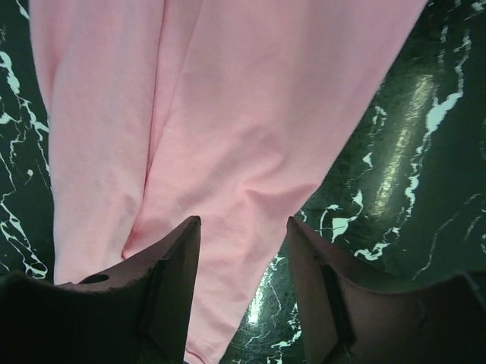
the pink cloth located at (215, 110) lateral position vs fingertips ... Left: 0.019 m.
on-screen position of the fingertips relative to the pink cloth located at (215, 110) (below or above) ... Below.
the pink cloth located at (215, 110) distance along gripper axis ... 0.090 m.
